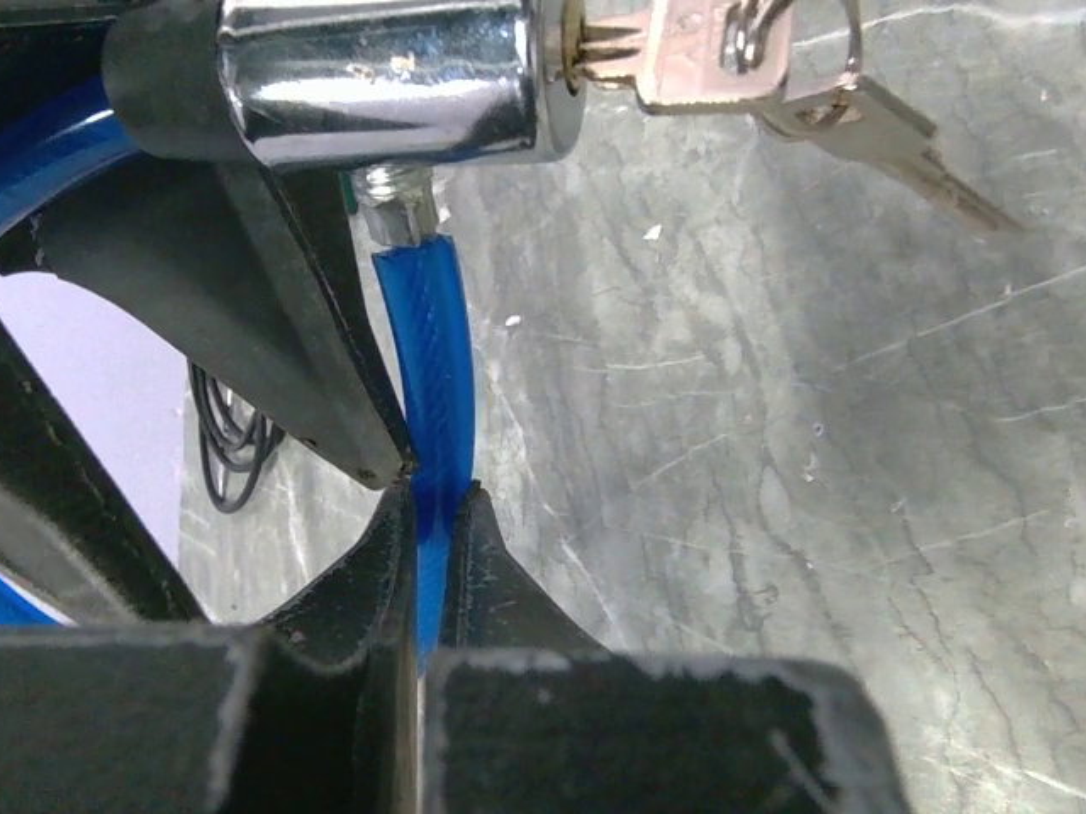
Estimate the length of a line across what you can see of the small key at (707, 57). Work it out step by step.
Real size ≈ 2.3 cm
Edge pixels: (576, 57), (789, 57)
Size in the image = 789 - 576 = 213 px
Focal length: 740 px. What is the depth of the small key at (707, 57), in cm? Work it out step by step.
Depth = focal length * real size / size in the image = 740 * 2.3 / 213 = 8.0 cm
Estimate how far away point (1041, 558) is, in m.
0.134
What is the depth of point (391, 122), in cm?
8.8
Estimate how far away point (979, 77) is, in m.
0.152
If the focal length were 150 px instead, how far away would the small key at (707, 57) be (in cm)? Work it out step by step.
Depth = focal length * real size / size in the image = 150 * 2.3 / 213 = 1.6 cm
